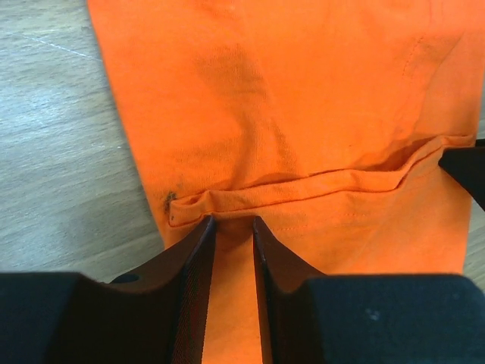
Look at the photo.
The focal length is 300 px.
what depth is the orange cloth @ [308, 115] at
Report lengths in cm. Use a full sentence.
The orange cloth lies at roughly 15.7 cm from the camera.
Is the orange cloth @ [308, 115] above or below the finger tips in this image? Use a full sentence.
The orange cloth @ [308, 115] appears above the finger tips in the image.
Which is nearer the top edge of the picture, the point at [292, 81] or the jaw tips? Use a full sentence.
The point at [292, 81] is closer to the top edge than the jaw tips.
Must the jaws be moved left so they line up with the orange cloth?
no
